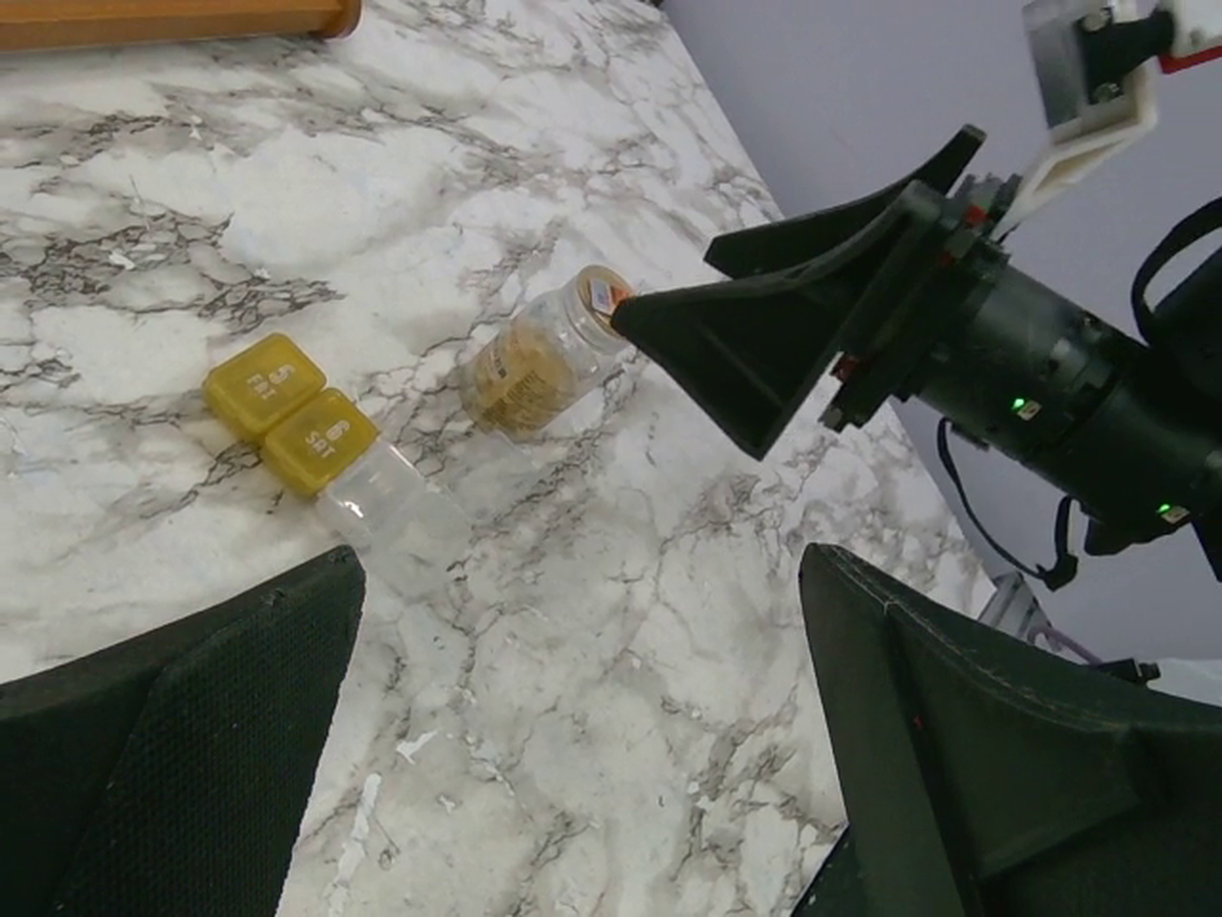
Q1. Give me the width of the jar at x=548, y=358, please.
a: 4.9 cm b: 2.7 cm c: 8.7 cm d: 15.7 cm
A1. a

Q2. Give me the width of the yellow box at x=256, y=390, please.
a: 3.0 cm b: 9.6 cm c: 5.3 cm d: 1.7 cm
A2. a

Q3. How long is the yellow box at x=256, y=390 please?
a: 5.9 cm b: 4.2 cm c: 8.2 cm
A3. b

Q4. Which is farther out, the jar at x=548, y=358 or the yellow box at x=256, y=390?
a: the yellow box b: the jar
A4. b

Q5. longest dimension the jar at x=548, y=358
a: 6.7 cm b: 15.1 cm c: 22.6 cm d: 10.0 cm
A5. d

